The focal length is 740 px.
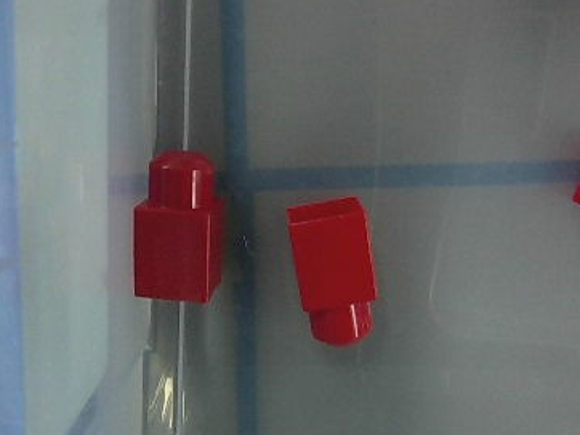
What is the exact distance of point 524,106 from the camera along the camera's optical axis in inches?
12.61

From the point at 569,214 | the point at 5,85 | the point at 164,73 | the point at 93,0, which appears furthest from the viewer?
the point at 569,214

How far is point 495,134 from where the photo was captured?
0.322m

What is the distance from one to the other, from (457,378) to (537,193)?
0.298ft

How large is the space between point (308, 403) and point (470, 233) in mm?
107

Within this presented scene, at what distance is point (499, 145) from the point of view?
12.73 inches

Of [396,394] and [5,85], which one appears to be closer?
[5,85]

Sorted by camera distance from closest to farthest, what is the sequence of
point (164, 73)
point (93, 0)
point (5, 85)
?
point (5, 85)
point (93, 0)
point (164, 73)

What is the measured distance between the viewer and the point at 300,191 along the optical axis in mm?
323

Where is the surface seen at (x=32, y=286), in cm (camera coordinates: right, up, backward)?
(-6.4, -1.7, -18.1)

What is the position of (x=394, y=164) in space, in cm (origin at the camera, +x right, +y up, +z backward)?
(4.5, 2.2, -32.3)

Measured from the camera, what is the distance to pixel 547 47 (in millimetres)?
316

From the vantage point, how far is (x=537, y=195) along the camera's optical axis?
32.9 centimetres

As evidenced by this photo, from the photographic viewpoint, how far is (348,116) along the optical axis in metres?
0.317

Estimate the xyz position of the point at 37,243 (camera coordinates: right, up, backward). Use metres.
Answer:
(-0.063, -0.006, -0.183)

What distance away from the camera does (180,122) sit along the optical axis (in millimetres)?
313

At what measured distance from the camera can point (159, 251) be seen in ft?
0.939

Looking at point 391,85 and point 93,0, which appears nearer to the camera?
point 93,0

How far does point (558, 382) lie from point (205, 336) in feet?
0.540

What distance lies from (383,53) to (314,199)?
2.62 inches

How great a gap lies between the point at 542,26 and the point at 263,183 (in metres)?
0.130

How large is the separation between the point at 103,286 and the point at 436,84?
6.36 inches
